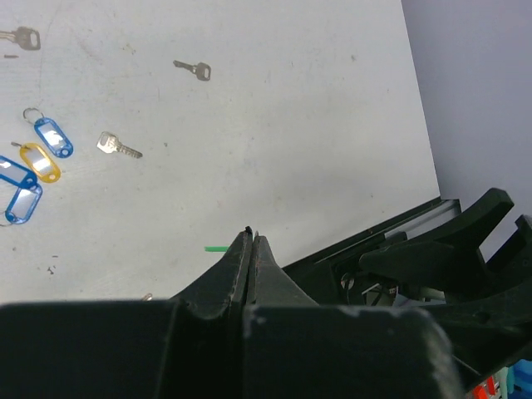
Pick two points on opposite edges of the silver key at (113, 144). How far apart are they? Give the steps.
Real span ≈ 4.8 cm
Edges: (100, 138), (137, 157)
Span in pixels = √((137 - 100)² + (157 - 138)²) = 42 px
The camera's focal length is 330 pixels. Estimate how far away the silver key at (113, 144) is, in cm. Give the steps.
Distance from the camera = focal length · real span / span in pixels = 330 · 4.8 / 42 = 37.7 cm
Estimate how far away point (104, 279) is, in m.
0.391
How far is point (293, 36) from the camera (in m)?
0.541
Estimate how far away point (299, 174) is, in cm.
53.9
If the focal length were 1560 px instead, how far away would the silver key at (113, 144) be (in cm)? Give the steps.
Distance from the camera = focal length · real span / span in pixels = 1560 · 4.8 / 42 = 178.3 cm
